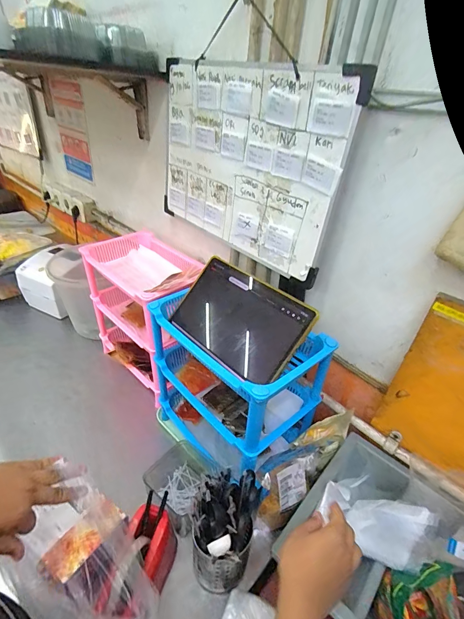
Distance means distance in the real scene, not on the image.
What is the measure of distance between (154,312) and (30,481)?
304 millimetres

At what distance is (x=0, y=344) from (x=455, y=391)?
3.740ft

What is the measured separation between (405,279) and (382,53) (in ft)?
1.093

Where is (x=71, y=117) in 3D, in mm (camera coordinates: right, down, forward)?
(-572, -685, 1143)

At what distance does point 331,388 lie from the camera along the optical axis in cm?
72.3

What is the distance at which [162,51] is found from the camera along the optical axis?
723 millimetres

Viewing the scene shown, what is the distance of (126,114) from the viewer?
0.815 m

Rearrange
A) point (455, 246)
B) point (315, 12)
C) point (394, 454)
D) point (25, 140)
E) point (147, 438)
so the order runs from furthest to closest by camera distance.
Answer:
1. point (25, 140)
2. point (147, 438)
3. point (394, 454)
4. point (315, 12)
5. point (455, 246)

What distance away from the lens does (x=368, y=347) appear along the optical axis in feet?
2.063

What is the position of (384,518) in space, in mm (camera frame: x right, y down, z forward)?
(249, 343, 526)

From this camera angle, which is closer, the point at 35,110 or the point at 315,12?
the point at 315,12

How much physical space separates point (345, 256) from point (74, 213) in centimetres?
104.0

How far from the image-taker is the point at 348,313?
630 millimetres

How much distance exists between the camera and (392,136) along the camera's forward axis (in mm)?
480

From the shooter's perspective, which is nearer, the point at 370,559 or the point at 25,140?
the point at 370,559

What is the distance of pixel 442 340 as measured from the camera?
49.5cm

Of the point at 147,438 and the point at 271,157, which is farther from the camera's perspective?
the point at 147,438

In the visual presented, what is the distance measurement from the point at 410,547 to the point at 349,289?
1.349 ft

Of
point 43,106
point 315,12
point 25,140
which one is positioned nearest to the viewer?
point 315,12

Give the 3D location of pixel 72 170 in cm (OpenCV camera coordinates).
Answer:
(-59.9, -52.2, 120.7)

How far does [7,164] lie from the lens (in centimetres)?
165.6

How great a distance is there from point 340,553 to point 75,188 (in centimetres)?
136.4

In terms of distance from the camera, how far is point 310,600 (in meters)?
0.347
